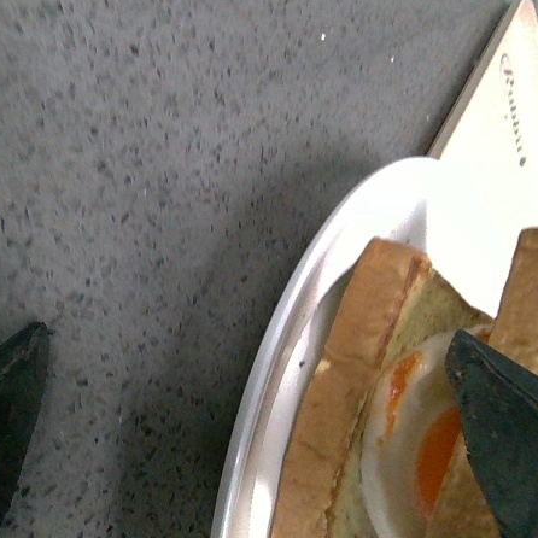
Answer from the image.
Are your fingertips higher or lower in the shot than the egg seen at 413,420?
higher
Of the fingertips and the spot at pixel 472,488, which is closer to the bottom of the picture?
the spot at pixel 472,488
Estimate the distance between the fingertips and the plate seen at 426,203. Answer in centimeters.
11.0 centimeters
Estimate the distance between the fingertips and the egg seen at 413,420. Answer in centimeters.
7.6 centimeters
